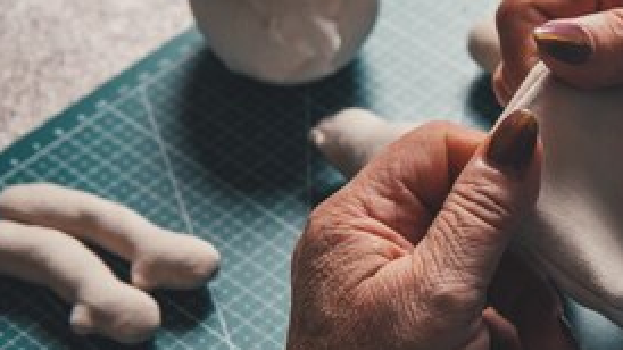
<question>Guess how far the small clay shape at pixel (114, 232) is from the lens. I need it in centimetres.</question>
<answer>77.0 cm</answer>
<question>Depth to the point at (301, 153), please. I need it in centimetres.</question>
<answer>81.5 cm</answer>
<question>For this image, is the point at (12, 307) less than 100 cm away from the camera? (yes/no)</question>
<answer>yes</answer>
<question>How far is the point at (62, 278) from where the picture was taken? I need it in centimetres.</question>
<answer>75.7 cm</answer>
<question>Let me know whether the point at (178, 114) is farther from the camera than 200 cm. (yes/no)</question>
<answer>no</answer>
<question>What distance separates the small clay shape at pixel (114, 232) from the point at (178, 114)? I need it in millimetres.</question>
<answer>68 mm</answer>
